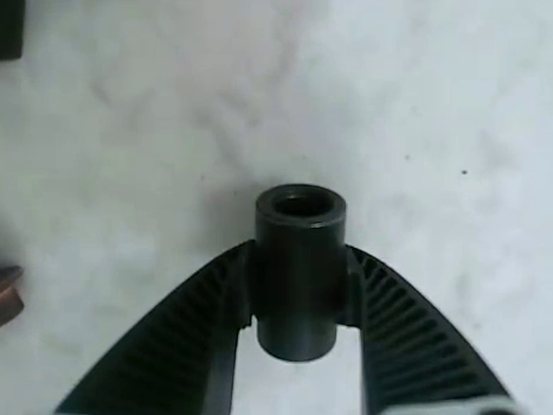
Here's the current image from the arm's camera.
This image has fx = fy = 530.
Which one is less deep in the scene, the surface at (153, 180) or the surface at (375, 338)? surface at (375, 338)
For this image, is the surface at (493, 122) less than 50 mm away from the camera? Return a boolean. false
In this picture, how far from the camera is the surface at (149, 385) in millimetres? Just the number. 87
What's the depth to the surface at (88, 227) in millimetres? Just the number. 127
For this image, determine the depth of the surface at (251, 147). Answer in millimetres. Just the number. 119
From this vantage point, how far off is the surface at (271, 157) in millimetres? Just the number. 119
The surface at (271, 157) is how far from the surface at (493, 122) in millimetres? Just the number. 50
